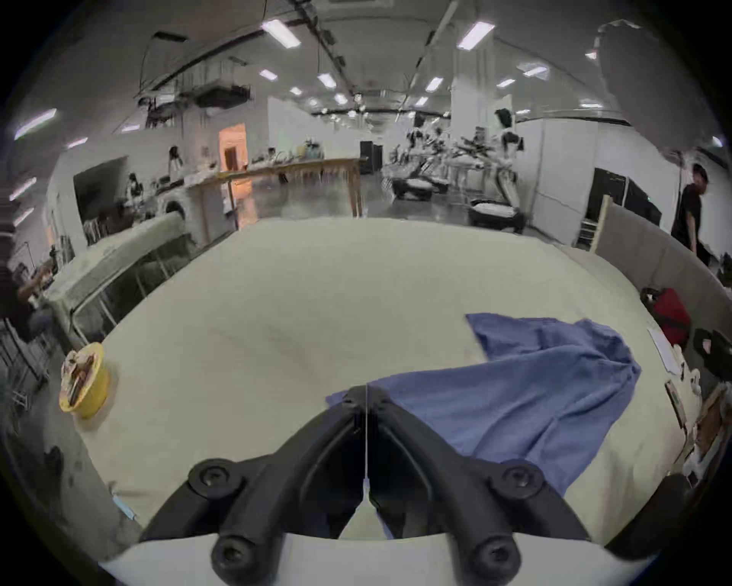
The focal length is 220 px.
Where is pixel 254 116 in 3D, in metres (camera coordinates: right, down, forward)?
(-3.456, -5.484, 4.612)

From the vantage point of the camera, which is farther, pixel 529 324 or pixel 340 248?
pixel 340 248

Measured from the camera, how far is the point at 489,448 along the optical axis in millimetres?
204

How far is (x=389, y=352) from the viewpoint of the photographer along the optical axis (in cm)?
35.7

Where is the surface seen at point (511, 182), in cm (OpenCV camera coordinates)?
(169.3, -130.2, 193.6)

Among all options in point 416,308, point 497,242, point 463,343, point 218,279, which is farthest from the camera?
point 497,242

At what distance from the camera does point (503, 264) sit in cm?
64.5

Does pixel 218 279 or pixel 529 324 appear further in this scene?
pixel 218 279

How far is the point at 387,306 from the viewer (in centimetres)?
47.3

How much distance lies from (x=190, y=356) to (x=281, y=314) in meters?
0.234

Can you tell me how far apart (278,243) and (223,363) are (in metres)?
0.705

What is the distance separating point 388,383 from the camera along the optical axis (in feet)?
0.992

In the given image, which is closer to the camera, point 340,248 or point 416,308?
point 416,308

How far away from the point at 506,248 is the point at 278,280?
88.4 cm

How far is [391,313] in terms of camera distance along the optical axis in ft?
1.476

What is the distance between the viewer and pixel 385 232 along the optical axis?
96.8cm

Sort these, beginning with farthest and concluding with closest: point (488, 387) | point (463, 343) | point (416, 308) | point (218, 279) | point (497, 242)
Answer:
point (497, 242) → point (218, 279) → point (416, 308) → point (463, 343) → point (488, 387)

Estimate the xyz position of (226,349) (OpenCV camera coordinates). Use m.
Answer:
(-0.283, 0.112, 0.370)

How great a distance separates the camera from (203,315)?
1.557 ft

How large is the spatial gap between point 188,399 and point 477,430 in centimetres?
45.6

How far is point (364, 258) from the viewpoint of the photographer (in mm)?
716

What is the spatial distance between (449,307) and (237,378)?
444 mm

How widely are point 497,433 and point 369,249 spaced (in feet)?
2.264
